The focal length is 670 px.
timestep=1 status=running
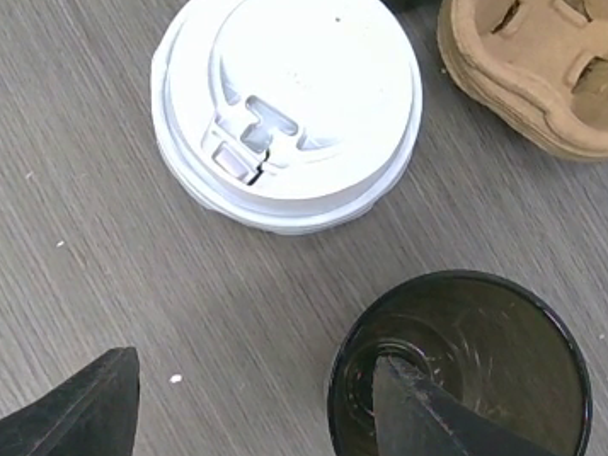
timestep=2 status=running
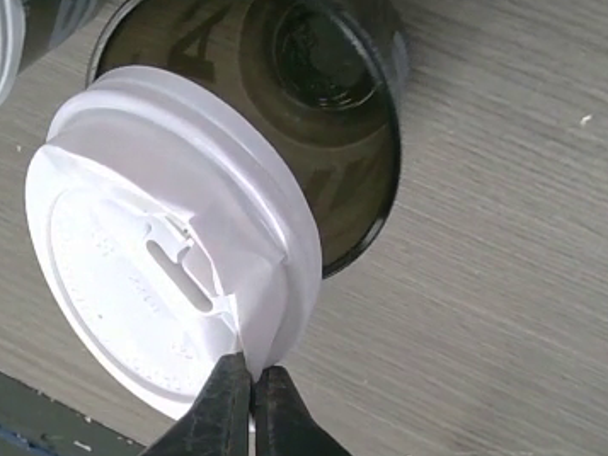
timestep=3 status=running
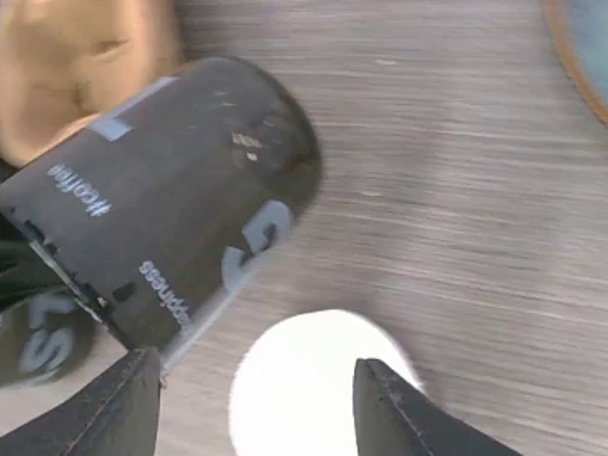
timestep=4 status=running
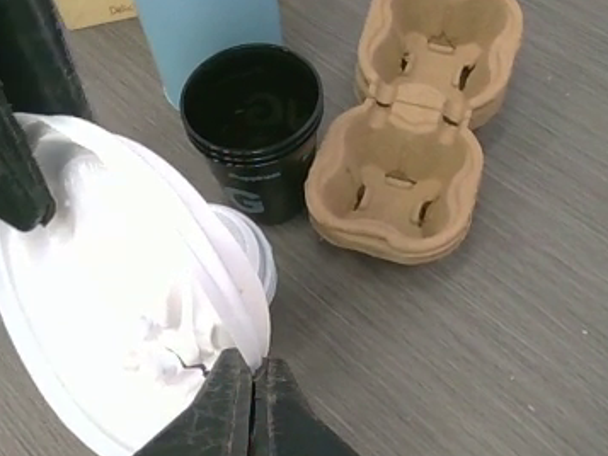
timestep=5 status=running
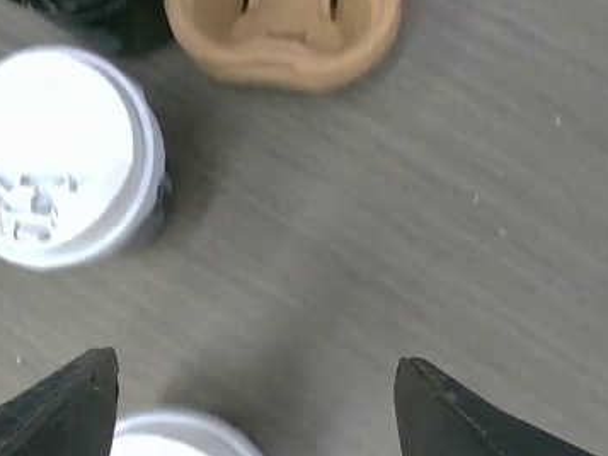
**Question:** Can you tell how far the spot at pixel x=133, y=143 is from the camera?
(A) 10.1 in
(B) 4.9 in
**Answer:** A

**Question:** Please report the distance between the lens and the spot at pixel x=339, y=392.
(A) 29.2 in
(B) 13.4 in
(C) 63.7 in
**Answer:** B

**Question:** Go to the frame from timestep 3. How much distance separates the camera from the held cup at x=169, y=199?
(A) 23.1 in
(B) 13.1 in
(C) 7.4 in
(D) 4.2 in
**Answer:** C

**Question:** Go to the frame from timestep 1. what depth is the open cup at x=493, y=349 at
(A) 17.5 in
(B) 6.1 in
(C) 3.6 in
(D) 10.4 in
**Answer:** D

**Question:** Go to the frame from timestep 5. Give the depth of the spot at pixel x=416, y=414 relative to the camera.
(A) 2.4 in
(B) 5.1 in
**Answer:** B

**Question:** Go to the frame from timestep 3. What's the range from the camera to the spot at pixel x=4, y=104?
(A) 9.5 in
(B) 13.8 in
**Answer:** B

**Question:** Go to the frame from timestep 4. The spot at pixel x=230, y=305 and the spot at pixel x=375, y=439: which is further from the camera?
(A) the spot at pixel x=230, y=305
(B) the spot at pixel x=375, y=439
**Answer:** B

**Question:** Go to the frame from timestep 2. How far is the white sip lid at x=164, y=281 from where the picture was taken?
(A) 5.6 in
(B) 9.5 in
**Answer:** A

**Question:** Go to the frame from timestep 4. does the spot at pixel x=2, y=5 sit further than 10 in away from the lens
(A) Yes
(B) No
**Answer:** B

